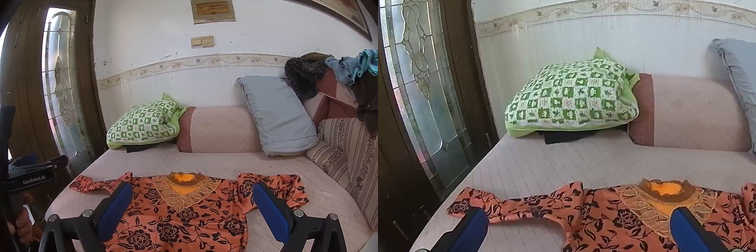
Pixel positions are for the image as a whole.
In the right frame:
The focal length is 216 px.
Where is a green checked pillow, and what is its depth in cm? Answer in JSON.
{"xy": [571, 98], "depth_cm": 69.0}
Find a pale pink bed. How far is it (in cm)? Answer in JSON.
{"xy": [522, 172], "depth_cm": 66.8}
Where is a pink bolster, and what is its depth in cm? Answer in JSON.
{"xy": [687, 112], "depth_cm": 73.4}
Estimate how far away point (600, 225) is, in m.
0.46
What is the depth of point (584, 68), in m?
0.75
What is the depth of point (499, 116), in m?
1.28
